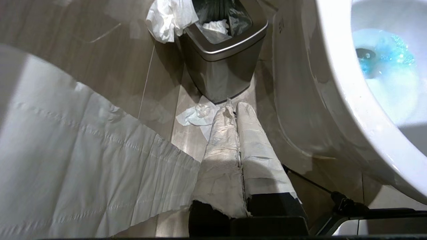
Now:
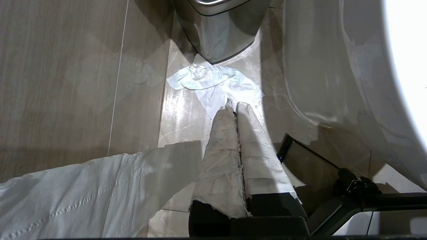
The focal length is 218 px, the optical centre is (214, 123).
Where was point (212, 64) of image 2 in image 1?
[215, 104]
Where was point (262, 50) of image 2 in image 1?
[257, 92]
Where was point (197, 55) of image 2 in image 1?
[202, 96]
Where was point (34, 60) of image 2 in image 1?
[94, 83]
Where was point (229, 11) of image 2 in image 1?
[227, 59]
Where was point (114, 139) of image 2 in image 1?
hidden
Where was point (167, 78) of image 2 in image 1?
[176, 116]
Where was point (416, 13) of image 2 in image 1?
[346, 53]
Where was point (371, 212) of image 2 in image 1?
[358, 220]
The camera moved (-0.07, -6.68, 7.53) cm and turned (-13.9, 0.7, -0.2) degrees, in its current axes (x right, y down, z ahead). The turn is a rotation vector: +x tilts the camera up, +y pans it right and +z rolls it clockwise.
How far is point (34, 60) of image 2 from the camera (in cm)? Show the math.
Match in image 1: (94, 83)
Lens distortion: small
Corrected for the turn = (94, 83) rotated by (13.9, -0.7, 0.2) degrees = (81, 24)
Shift in x = 81 − 34 = 47 px
Pixels from centre = 81 − 214 = -133 px
Depth = (focal length × move right − pixels from centre × move ahead) / shift = (218 × (-0.07) − (-133) × 7.53) / 47 = (-15.26 − (-1001.49)) / 47 = 986.23 / 47 = 21.0 cm
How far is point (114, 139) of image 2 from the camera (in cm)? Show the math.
Match in image 1: hidden, so can't triangulate
Depth ≈ 38.5 cm
